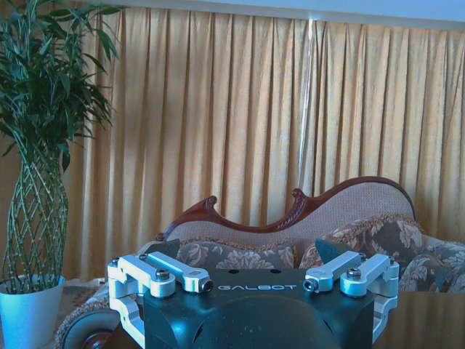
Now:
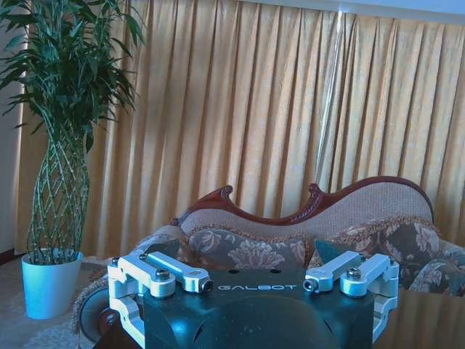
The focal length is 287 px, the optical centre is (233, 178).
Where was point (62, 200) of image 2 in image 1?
[39, 223]
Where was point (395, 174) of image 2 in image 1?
[375, 174]
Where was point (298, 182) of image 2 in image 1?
[281, 188]
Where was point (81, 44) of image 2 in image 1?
[51, 61]
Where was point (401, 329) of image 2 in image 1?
[393, 332]
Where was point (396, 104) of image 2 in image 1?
[370, 106]
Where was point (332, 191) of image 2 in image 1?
[316, 195]
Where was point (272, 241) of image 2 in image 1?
[260, 249]
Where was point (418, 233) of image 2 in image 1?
[402, 230]
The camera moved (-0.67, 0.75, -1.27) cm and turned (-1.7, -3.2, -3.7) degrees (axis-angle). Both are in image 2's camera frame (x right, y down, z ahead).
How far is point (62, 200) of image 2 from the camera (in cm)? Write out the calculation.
In image 1: (39, 223)
Lens distortion: small
Corrected for the turn = (39, 223) rotated by (1.7, 3.2, 3.7) degrees = (60, 201)
Disparity in x = 60 - 62 = -2 px, too small to triangulate
Estimated depth ~ 174.1 cm
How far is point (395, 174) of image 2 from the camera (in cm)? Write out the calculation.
In image 1: (375, 174)
Lens distortion: small
Corrected for the turn = (375, 174) rotated by (1.7, 3.2, 3.7) degrees = (396, 175)
Disparity in x = 396 - 395 = 1 px, too small to triangulate
Estimated depth ~ 239.9 cm
